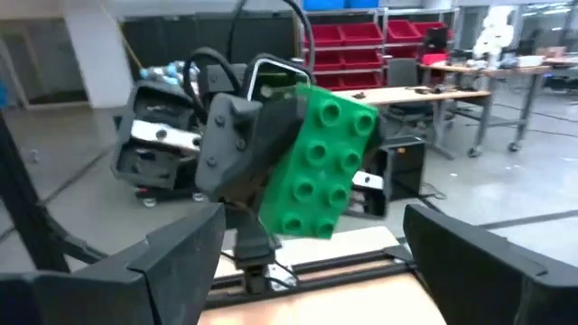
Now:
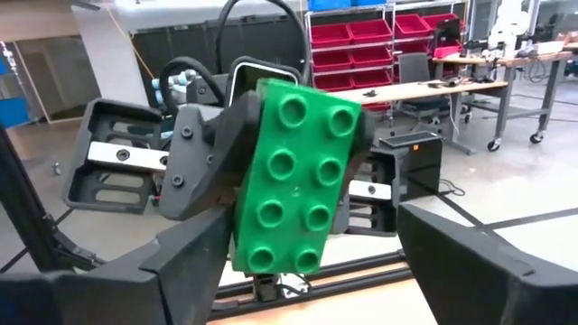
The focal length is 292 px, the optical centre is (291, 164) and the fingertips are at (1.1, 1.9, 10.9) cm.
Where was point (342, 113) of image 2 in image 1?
[365, 117]
